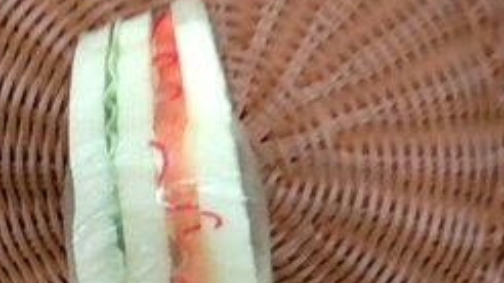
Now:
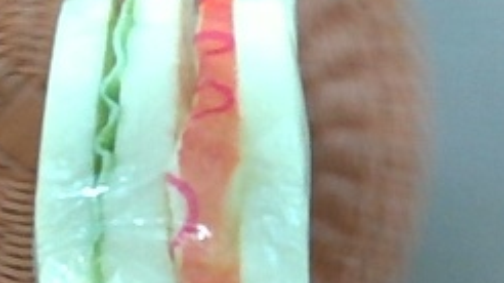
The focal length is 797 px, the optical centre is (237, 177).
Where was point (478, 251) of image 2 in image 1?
out of view
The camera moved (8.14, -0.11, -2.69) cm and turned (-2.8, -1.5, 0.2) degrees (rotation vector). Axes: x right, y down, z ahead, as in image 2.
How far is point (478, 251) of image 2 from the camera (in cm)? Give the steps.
Match in image 1: out of view, so can't triangulate
Depth ≈ 33.7 cm
